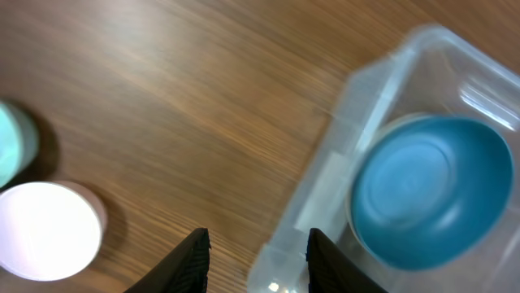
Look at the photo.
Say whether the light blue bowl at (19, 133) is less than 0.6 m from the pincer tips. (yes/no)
yes
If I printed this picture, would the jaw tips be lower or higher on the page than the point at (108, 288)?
higher
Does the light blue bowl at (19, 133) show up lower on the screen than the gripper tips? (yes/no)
no
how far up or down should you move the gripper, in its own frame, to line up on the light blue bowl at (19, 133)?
down 0.037 m
